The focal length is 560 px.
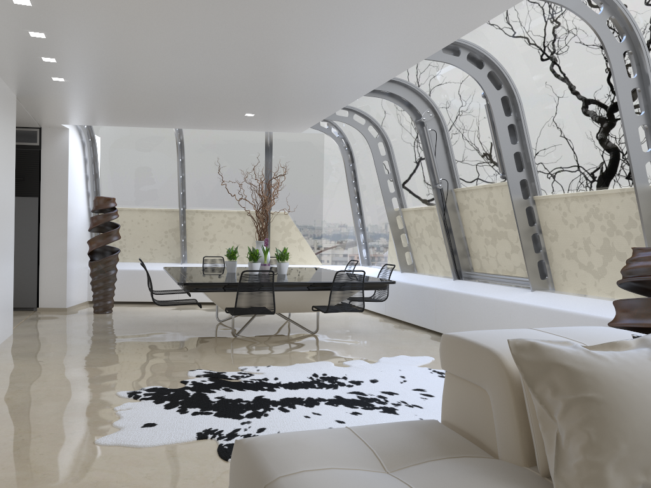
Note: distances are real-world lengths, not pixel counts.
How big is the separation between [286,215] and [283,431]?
7.07 m

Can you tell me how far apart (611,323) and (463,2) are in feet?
7.93

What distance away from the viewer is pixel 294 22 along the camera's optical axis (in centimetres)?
433

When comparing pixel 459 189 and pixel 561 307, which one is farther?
pixel 459 189

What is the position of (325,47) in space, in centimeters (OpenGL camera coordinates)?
(0, 170, -488)

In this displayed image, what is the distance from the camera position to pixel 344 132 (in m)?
9.81

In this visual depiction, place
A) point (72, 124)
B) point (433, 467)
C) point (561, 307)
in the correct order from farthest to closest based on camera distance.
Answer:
point (72, 124), point (561, 307), point (433, 467)

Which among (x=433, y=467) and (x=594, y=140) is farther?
(x=594, y=140)

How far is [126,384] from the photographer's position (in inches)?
184

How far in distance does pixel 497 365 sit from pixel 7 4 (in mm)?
4196

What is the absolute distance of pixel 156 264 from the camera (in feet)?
33.6

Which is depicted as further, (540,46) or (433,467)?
(540,46)

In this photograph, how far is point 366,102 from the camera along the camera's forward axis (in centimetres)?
816

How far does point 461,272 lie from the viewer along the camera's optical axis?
7.51m

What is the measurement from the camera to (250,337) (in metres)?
7.00

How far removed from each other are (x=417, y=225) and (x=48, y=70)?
527 centimetres

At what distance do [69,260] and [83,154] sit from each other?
1.87 metres

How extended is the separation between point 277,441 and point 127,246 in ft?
29.5

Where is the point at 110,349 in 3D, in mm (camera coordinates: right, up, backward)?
(-2307, -1138, -6063)

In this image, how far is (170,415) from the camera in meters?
3.85

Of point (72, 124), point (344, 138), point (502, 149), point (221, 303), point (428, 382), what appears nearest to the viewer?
point (428, 382)

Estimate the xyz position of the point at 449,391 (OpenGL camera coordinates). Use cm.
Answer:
(54, -64, -244)

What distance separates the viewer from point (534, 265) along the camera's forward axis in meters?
6.01
